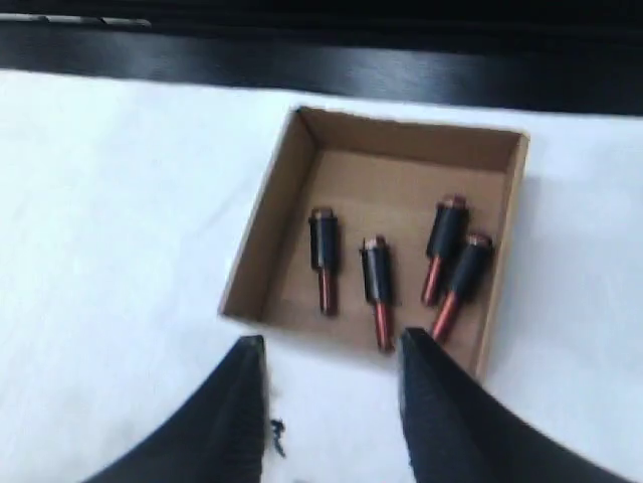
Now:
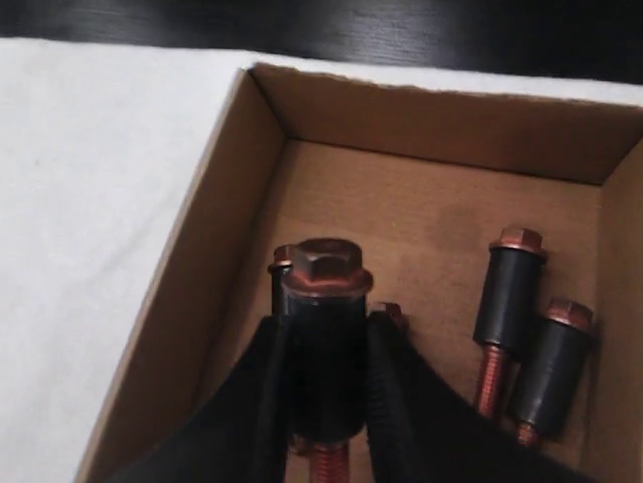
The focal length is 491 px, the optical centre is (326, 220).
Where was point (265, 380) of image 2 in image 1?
on the gripper
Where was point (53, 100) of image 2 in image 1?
[157, 125]
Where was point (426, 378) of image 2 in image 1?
on the gripper
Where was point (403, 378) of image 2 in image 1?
on the gripper
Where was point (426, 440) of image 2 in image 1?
on the gripper
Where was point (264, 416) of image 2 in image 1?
on the gripper
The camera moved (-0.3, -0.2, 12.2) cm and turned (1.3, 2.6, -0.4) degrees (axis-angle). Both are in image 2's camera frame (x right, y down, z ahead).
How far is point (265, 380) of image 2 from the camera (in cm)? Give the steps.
Same point in image 1: it moves with the camera, so can't triangulate
Depth ≈ 9.2 cm
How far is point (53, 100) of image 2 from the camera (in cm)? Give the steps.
Same point in image 1: (157, 125)
Lens distortion: small
With the camera's turn undone = (157, 125) rotated by (-1.3, -2.6, 0.4) degrees = (133, 134)
Parallax in x = 133 - 53 = 80 px
Pixels from centre = 133 - 326 = -193 px
Depth = (focal length * move right - pixels from centre * move ahead) / parallax = (491 * (-0.3) - (-193) * 12.2) / 80 = (-147.3 - (-2354.6)) / 80 = 2207.3 / 80 = 27.6 cm
